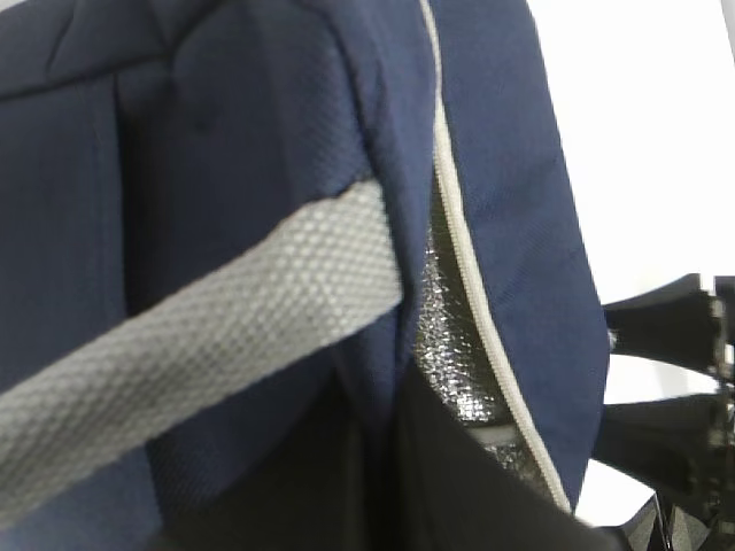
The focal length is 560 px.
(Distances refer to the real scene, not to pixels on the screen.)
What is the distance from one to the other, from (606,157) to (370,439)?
0.413 metres

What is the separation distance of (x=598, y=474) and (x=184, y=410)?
42.5 cm

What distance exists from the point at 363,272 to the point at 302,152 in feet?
0.075

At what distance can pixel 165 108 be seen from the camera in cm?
11.7

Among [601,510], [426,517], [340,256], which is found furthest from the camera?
[601,510]

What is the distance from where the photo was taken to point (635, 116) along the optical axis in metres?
0.466

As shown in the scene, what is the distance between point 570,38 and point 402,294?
1.290 feet

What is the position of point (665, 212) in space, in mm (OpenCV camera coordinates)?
(254, -37, 486)

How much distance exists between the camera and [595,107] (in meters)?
0.439

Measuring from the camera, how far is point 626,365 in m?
0.460

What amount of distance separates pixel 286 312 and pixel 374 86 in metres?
0.041

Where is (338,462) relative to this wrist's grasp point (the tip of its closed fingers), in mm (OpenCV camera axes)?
(-6, -5, -46)

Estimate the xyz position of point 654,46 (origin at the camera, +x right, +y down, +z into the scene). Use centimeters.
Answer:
(24.4, -17.9, 48.6)

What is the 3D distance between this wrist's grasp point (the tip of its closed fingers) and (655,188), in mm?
439

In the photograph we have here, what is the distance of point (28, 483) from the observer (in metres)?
0.085

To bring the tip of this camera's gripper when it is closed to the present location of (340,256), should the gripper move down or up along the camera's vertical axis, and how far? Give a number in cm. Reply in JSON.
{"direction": "up", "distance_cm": 3.2}

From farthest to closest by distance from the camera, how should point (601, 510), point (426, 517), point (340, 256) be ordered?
point (601, 510) → point (340, 256) → point (426, 517)

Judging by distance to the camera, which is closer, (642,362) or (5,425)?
(5,425)

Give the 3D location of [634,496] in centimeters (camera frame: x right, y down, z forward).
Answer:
(21.5, 19.3, 45.9)

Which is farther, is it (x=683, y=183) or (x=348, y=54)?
(x=683, y=183)

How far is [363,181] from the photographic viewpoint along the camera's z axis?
9.7 centimetres

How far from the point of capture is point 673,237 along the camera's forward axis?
1.611ft

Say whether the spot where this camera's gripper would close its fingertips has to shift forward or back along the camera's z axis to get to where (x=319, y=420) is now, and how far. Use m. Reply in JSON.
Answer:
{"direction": "back", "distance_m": 0.034}

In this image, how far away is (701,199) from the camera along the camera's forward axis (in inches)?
20.47

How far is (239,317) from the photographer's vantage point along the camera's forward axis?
88mm

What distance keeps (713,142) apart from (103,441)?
1.947 feet
